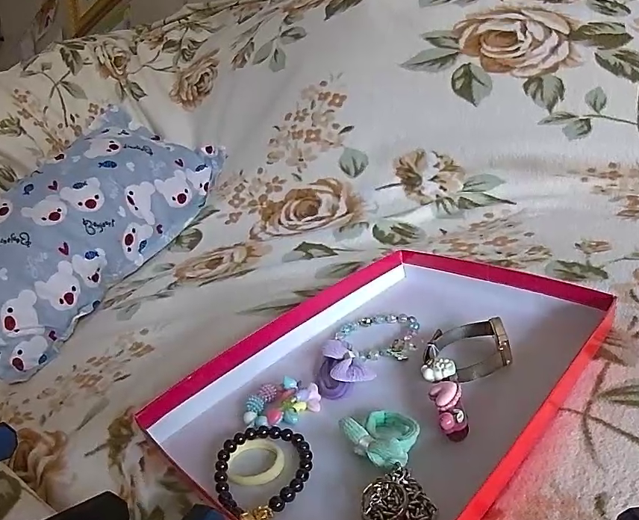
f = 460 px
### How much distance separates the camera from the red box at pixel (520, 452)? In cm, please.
I'd say 19.2 cm.

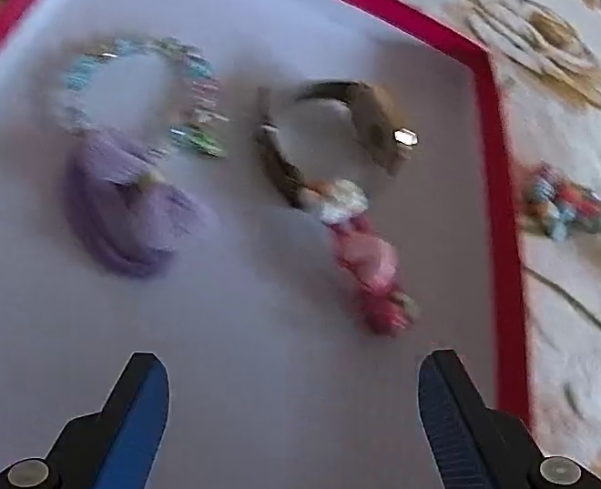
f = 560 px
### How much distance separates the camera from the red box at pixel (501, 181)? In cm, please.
I'd say 23.9 cm.

